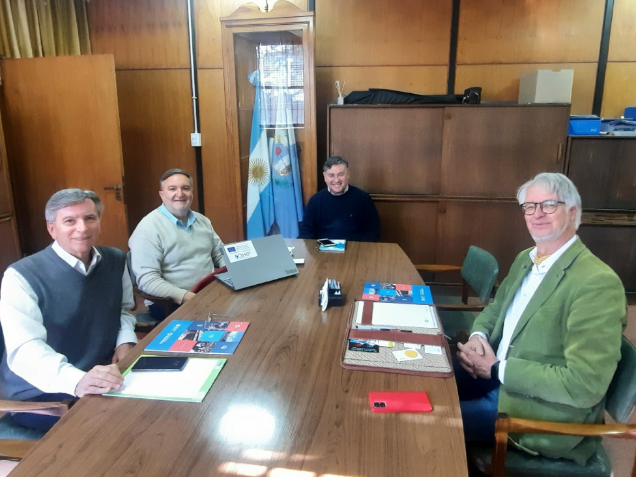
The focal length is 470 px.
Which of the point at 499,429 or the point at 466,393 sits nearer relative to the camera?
the point at 499,429

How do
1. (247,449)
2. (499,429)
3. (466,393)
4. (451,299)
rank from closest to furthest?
(247,449) → (499,429) → (466,393) → (451,299)

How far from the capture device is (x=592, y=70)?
3.67 metres

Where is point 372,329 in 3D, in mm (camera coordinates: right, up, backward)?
(186, -309, -1591)

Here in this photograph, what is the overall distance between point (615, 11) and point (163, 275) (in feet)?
12.5

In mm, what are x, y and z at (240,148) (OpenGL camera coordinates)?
(-615, 715, -3750)

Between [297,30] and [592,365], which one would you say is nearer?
[592,365]

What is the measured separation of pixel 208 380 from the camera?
128 cm

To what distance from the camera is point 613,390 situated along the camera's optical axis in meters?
1.34

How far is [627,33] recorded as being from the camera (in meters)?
3.58

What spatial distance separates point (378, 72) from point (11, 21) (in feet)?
9.13

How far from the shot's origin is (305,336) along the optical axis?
1.56 metres

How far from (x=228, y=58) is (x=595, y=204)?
2989mm

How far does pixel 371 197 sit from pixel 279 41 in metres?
1.40

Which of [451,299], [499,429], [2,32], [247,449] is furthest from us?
[2,32]

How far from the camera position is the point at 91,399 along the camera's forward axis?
122 cm

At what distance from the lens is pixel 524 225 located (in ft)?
11.8

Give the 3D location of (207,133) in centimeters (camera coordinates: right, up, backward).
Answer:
(-98, 93, -417)

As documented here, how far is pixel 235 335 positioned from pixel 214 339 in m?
0.07

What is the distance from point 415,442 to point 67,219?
1351mm

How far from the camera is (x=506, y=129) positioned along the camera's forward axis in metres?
3.43

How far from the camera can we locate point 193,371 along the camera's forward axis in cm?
134

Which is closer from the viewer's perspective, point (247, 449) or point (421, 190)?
point (247, 449)
